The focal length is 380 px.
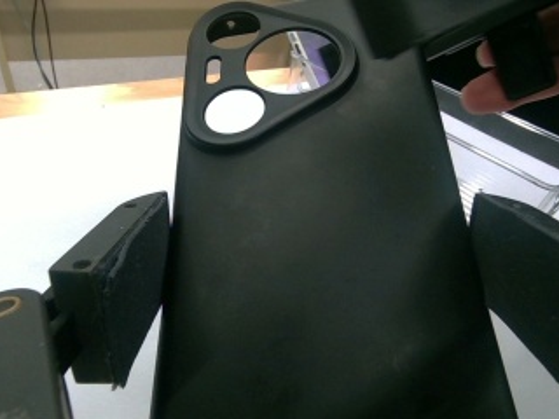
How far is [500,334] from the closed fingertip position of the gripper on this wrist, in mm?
184

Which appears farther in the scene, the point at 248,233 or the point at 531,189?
the point at 531,189

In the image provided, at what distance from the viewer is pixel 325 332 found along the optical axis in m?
0.08

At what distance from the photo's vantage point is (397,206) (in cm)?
8.8

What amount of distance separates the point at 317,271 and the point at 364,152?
32 mm

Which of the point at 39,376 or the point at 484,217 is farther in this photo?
the point at 484,217

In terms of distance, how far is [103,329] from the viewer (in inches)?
2.62

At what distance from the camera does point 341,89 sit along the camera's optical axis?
0.10 metres

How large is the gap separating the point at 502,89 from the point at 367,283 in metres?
0.11

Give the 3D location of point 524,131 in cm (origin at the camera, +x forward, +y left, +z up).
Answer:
(31.4, -20.5, 6.5)

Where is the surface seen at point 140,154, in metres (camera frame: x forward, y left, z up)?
(0.319, 0.117, 0.046)

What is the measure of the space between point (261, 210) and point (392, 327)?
0.04 m

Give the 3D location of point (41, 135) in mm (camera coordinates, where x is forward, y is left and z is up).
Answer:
(319, 202, 63)

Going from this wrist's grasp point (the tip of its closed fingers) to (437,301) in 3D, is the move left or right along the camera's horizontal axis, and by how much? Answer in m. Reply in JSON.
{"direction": "right", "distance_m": 0.024}

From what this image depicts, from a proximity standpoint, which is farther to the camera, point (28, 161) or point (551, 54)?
point (28, 161)

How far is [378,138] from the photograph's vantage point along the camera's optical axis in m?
0.09

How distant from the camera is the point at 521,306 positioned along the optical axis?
0.08 m

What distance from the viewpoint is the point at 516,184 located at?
265 mm

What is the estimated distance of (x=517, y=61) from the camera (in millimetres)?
140

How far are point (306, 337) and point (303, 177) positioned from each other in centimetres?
3.7

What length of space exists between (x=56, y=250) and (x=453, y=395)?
226mm

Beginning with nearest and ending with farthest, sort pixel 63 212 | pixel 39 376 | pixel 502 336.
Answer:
pixel 39 376
pixel 502 336
pixel 63 212

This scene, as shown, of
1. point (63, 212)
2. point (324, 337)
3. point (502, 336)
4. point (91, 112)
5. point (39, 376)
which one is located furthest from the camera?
point (91, 112)

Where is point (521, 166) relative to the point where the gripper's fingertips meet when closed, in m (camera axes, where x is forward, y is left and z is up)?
(0.208, -0.195, 0.038)

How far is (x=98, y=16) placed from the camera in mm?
1301

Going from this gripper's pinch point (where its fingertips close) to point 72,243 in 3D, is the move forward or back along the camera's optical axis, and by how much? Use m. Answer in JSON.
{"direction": "forward", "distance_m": 0.120}

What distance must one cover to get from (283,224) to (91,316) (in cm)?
4.3
